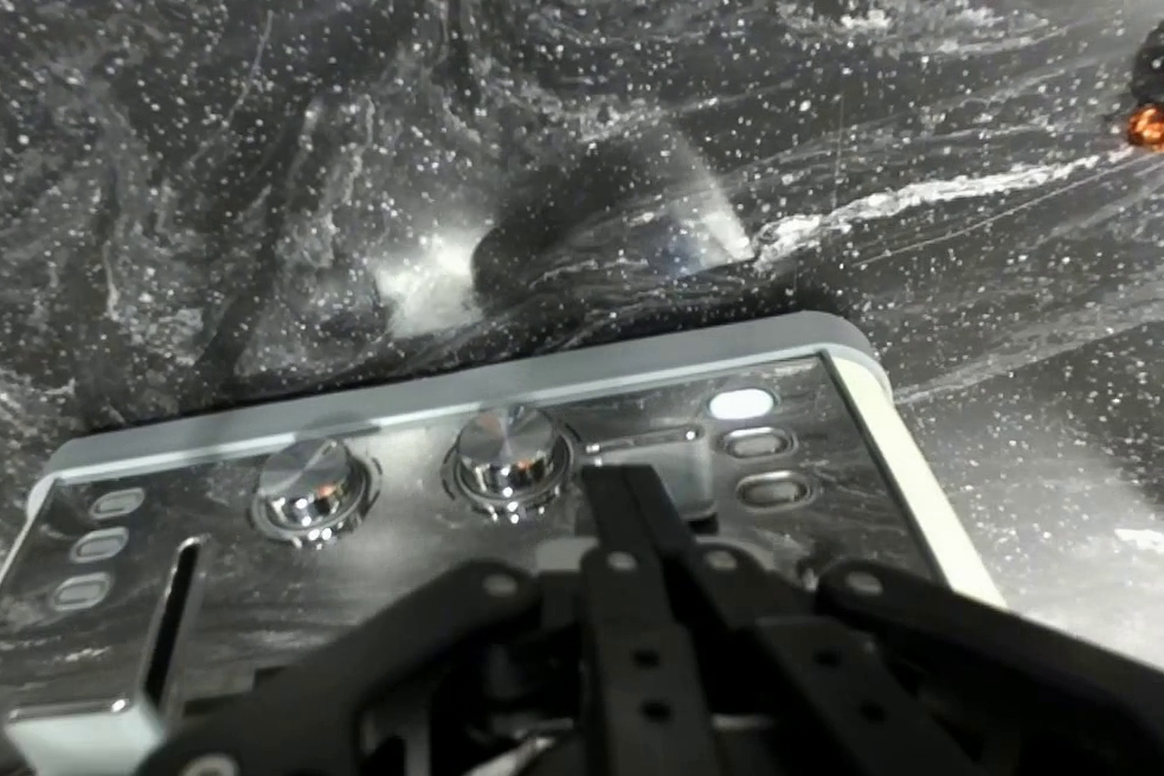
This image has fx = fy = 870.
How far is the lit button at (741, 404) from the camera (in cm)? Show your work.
Actual size ~ 1.8 cm
Edges: (710, 409), (774, 400)
Apparent size = sqrt((774 - 710)**2 + (409 - 400)**2) = 65 px
Distance = focal length * actual size / apparent size = 870 * 1.8 / 65 = 24.1 cm
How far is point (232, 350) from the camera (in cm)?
28.0
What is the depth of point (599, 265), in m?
0.261
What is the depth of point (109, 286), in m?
0.266
